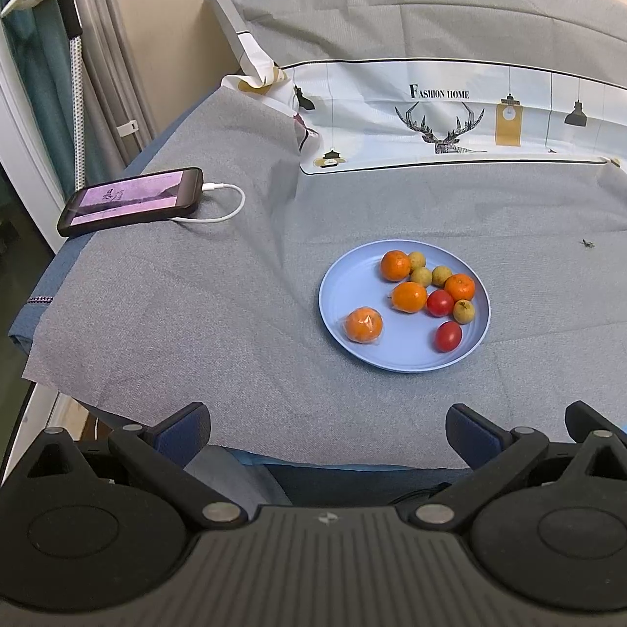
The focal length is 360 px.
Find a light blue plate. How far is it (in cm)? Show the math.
Location: (341, 305)
Endpoints: (320, 285), (489, 327)
Apparent size = sqrt((489 - 320)**2 + (327 - 285)**2) = 174 px
Actual size ~ 20.1 cm
Depth = focal length * actual size / apparent size = 360 * 20.1 / 174 = 41.6 cm
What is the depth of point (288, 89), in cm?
57.4
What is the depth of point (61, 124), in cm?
61.0
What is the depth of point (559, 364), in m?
0.363
